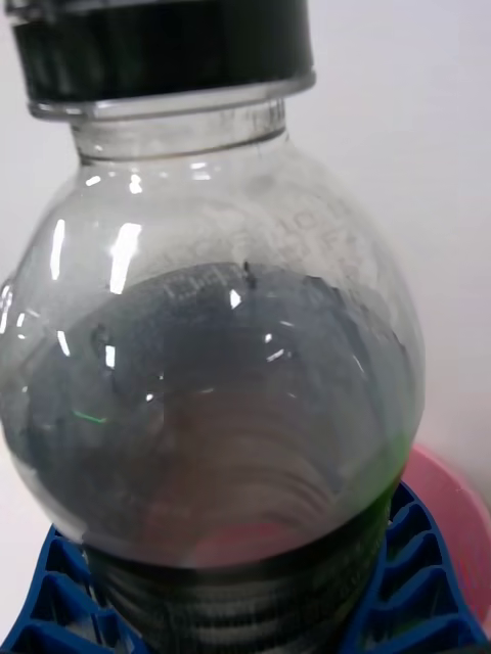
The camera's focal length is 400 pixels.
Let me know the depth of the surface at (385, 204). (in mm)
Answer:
221 millimetres
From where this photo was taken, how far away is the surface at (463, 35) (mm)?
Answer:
169 millimetres
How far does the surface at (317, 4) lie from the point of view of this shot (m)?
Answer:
0.200 metres
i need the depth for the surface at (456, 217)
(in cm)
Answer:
20.0 centimetres
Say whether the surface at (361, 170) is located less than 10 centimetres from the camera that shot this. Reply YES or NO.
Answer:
NO
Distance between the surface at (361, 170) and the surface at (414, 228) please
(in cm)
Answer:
4.3 centimetres
